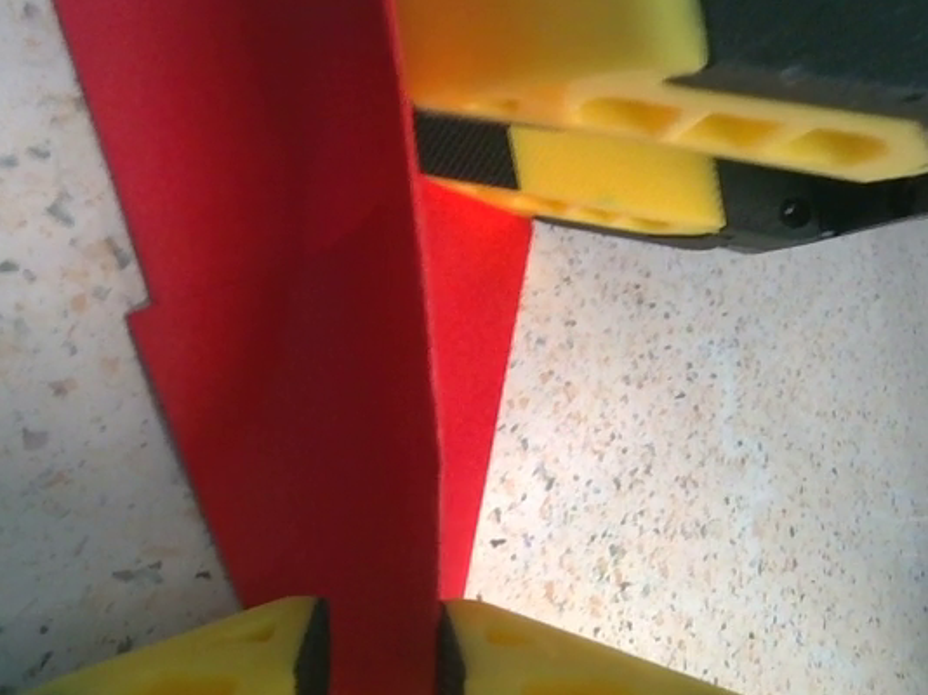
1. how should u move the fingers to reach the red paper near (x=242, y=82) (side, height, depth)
left by 20 millimetres, then up by 67 millimetres, then forward by 35 millimetres
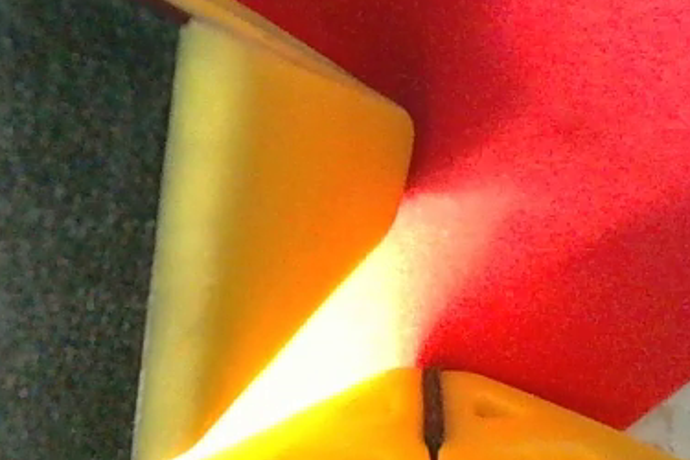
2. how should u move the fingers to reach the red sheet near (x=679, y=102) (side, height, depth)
right by 23 millimetres, then up by 45 millimetres, then back by 5 millimetres
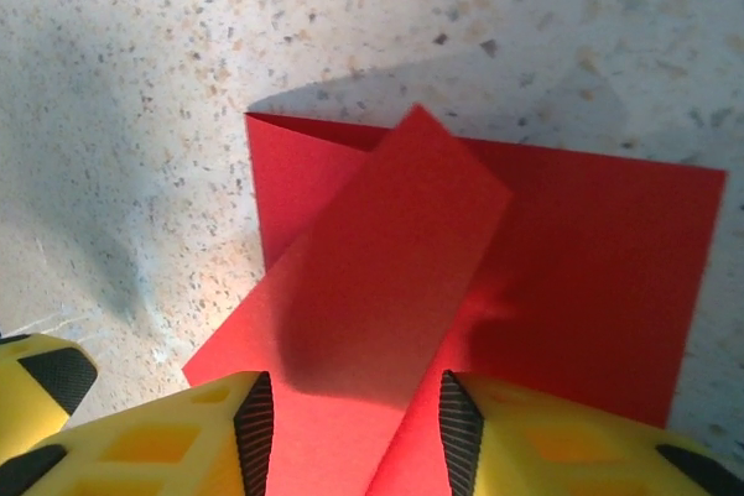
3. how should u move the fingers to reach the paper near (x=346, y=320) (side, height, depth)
left by 2 millimetres, then up by 13 millimetres, then forward by 6 millimetres
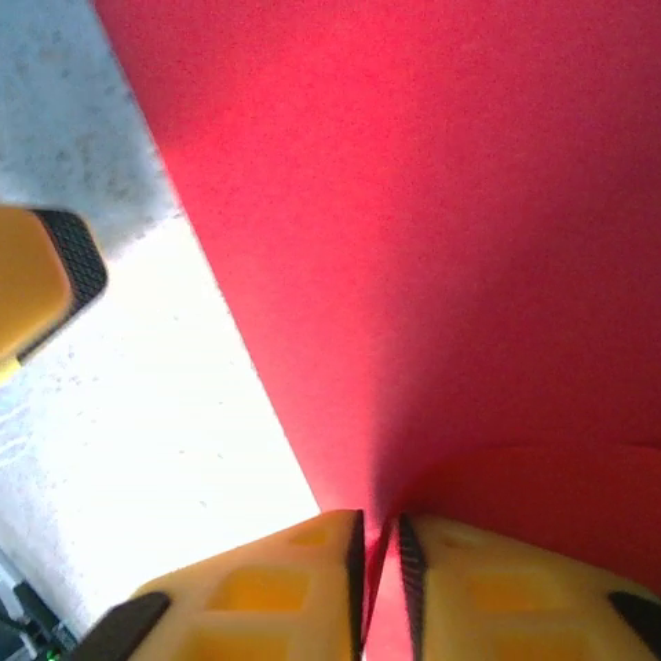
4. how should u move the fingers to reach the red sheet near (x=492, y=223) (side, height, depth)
right by 11 millimetres, then up by 57 millimetres, then back by 8 millimetres
